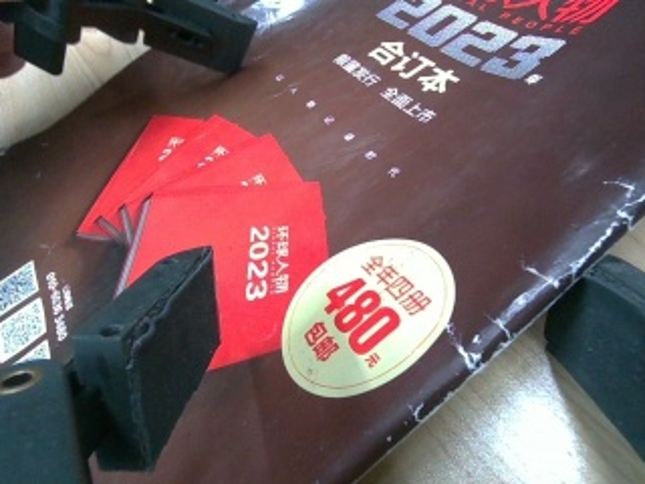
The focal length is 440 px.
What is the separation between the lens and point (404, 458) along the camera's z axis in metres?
0.087

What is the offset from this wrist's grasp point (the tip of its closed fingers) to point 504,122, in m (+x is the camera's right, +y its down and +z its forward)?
(0.034, -0.039, 0.003)

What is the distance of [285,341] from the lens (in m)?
0.107

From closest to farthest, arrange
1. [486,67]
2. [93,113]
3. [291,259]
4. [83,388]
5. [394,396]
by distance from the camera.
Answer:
[83,388] → [394,396] → [291,259] → [486,67] → [93,113]

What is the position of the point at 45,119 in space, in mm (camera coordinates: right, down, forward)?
(-151, -67, 246)

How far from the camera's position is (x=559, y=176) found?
9.7 centimetres

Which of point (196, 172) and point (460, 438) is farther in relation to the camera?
point (196, 172)

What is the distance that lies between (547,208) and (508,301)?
2.5 centimetres

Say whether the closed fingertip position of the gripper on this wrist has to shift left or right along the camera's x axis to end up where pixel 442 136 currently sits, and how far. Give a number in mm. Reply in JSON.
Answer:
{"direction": "right", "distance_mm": 19}

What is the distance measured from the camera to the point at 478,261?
0.091m

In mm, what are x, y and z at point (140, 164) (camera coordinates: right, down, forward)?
(-68, -29, 168)

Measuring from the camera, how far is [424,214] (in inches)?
4.10

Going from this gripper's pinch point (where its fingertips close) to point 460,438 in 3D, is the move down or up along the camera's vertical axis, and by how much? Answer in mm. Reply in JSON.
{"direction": "down", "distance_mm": 36}

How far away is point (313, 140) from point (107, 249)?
0.076 meters

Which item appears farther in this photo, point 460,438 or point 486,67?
point 486,67

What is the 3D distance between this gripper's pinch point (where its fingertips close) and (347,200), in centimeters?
2.1

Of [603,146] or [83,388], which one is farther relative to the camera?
[603,146]

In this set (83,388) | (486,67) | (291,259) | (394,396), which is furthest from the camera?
(486,67)

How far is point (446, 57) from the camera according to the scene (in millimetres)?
151

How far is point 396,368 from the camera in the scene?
0.281 feet

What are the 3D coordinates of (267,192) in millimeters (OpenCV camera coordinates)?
(-17, -16, 139)

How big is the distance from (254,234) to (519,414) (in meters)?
0.081

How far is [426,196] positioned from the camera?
0.356ft

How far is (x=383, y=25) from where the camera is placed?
0.567 feet

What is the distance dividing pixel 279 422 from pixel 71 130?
175 mm

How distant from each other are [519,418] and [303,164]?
91 millimetres

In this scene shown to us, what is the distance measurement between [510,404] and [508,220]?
41 millimetres
